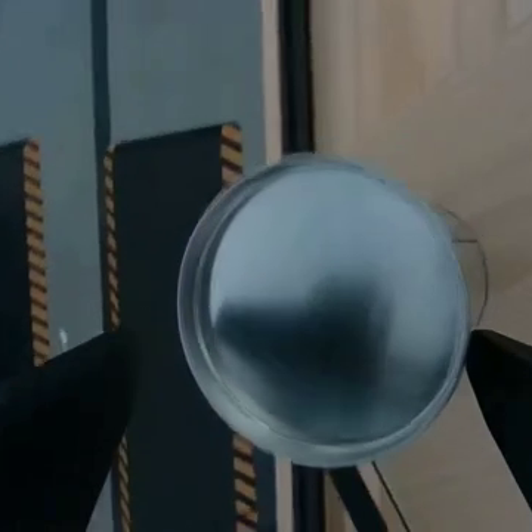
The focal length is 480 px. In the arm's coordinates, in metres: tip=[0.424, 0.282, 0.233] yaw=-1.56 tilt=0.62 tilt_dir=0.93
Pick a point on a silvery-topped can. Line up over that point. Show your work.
Silvery-topped can: at (325, 319)
Spot straight below the gripper: (316, 353)
Offset right in the picture ≈ 0.003 m
Offset up in the picture ≈ 0.008 m
Picture right, in the arm's axes = (cos(yaw), sin(yaw)) = (cos(-1.56), sin(-1.56)) = (0.011, -1.000)
Picture up, in the arm's axes = (-sin(yaw), cos(yaw)) = (1.000, 0.011)
Move = offset right × picture right + offset up × picture up = 0.003 × (0.011, -1.000) + 0.008 × (1.000, 0.011) = (0.008, -0.003) m
Target = tip + move = (0.424, 0.282) + (0.008, -0.003) = (0.432, 0.279) m
Length of the move = √(0.008² + (-0.003)²) = 0.009 m
Lined up before the move (within 0.02 m)? 0.009 < 0.02, so yes
